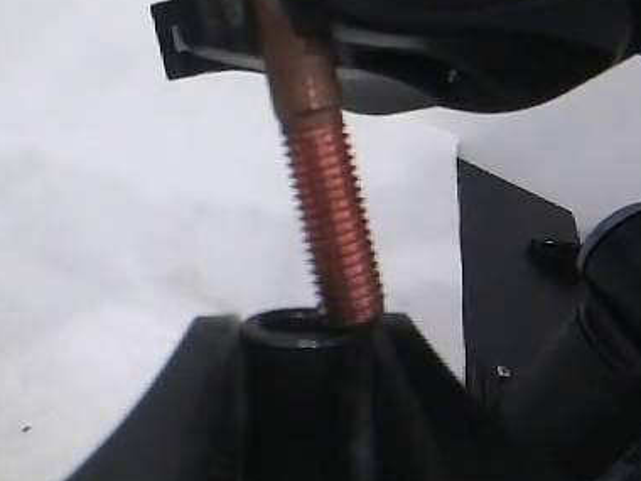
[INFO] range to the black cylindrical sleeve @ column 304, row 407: 106 millimetres
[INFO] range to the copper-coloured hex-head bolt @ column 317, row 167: 116 millimetres
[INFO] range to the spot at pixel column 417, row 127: 738 millimetres
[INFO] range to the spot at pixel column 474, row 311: 576 millimetres
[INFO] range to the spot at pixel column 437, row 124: 737 millimetres
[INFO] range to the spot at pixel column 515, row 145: 730 millimetres
